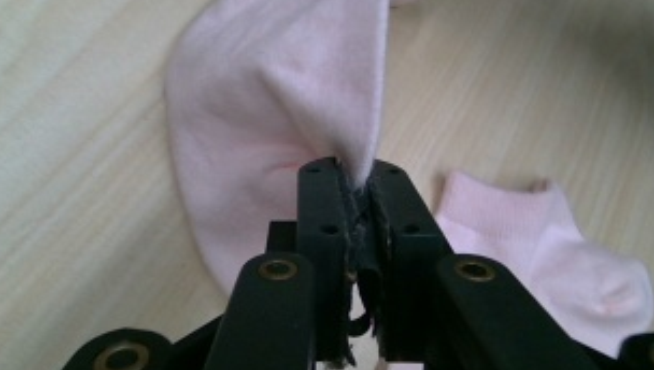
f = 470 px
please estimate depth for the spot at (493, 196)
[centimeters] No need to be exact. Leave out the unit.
18
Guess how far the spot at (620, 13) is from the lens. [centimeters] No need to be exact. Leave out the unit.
27
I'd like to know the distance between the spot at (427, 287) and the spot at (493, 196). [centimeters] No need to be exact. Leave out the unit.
12
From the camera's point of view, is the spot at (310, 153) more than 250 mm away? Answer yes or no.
no
